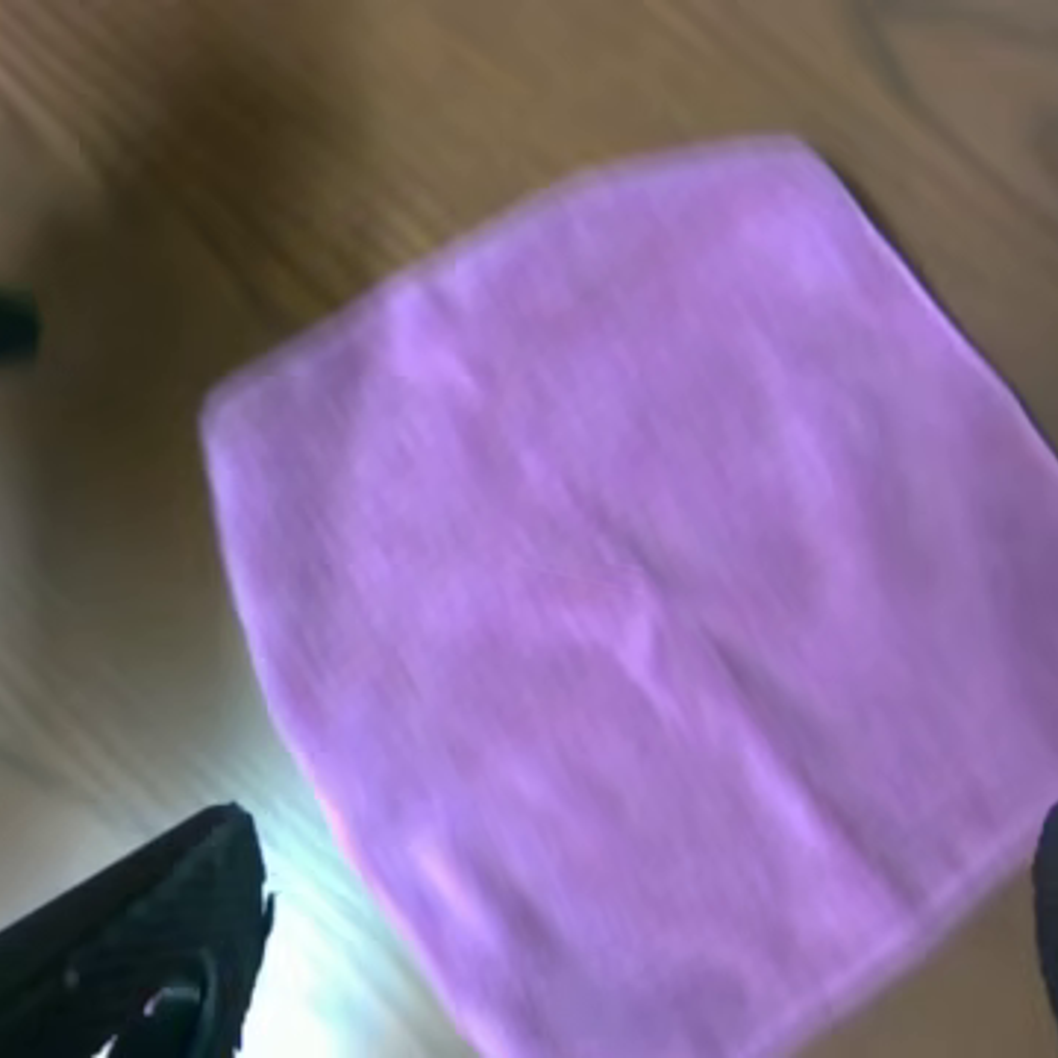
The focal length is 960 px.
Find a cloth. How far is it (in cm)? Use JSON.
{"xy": [712, 630], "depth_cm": 35.2}
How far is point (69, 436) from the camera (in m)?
0.37
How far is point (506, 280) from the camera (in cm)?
37.5
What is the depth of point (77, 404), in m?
0.37
